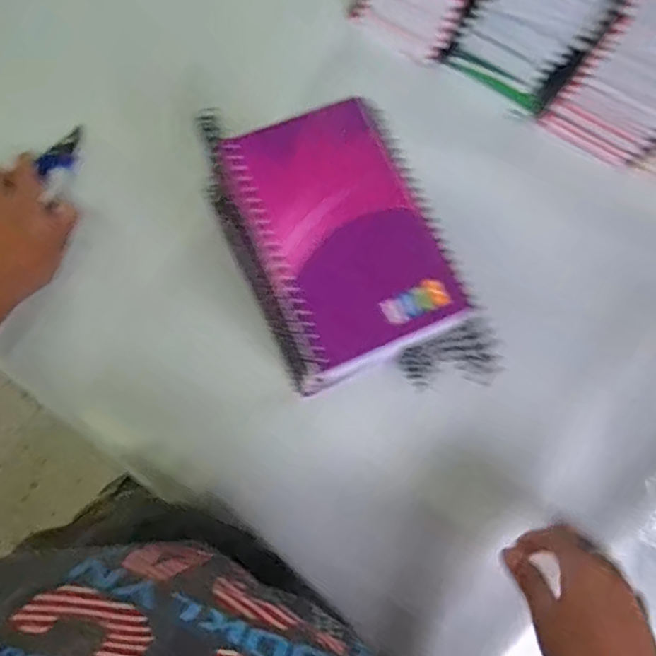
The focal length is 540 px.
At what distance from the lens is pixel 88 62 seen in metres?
0.664

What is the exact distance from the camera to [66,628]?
8.00 inches

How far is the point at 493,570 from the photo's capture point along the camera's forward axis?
42.4 centimetres

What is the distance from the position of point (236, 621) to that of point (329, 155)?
23.0cm

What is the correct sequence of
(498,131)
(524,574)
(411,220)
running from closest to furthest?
(411,220) < (524,574) < (498,131)

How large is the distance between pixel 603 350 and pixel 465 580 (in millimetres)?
231

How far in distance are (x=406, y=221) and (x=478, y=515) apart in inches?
10.90

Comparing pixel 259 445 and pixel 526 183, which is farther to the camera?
pixel 526 183

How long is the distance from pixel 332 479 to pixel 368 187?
26.7cm

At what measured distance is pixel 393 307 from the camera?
0.258 meters

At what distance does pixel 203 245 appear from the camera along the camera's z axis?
48.6cm

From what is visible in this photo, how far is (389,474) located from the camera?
452 mm

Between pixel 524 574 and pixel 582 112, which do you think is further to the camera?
pixel 582 112

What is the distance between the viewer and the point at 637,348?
1.540 feet

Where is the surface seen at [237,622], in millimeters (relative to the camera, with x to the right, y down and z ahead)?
(-41, 132, 241)

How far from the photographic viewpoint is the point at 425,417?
456 millimetres

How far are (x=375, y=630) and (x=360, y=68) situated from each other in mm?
525

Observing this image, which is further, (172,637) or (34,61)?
(34,61)

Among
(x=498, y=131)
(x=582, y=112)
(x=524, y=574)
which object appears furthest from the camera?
(x=498, y=131)

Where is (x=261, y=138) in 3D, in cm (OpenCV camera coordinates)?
(-3.5, -9.8, 27.9)

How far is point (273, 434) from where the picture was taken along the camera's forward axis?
1.498 feet

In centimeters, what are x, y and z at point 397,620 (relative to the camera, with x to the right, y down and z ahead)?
(5.5, 23.1, 42.3)

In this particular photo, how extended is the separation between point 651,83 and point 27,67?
2.061ft
